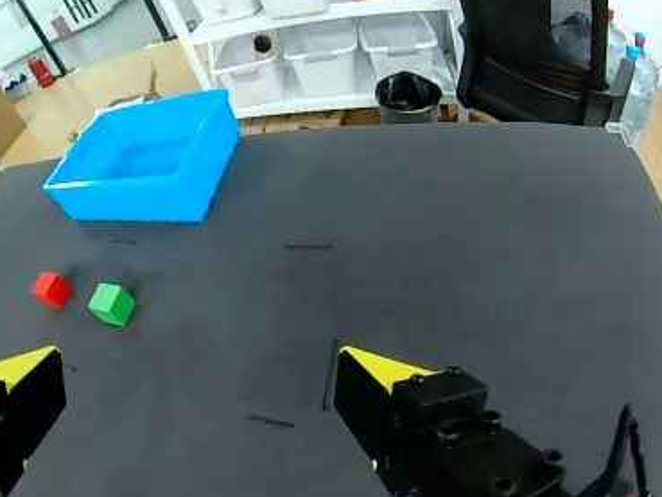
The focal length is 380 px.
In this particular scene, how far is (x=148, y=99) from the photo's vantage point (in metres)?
1.588

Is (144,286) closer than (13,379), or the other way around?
(13,379)

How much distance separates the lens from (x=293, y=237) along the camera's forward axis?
36.2 centimetres

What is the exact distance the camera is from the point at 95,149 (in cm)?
46.0

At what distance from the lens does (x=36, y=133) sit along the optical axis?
89.89 inches

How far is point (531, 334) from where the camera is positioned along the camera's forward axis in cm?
26.5

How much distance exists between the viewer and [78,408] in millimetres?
270

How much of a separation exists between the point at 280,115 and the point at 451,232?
4.885 feet

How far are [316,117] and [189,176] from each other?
1.354m

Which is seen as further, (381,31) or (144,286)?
(381,31)

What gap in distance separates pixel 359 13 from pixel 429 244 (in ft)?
3.888

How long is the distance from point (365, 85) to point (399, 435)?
61.64 inches

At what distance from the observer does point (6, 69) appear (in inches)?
111.93

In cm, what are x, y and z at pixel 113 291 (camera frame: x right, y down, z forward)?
(-20.1, 4.4, 31.5)

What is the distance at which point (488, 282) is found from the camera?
29.9cm

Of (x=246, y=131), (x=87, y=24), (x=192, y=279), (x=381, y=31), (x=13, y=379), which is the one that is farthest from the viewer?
(x=87, y=24)

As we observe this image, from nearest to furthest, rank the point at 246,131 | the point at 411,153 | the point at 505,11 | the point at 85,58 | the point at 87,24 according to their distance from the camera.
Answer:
1. the point at 411,153
2. the point at 505,11
3. the point at 246,131
4. the point at 87,24
5. the point at 85,58

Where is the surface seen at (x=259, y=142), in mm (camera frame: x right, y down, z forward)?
(-88, -135, 464)

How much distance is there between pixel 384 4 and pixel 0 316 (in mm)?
1396

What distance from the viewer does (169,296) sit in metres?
0.339

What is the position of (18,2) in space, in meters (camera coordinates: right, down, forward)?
(-2.986, -2.588, 2.271)

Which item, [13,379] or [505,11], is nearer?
[13,379]

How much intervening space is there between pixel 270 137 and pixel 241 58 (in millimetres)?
1274
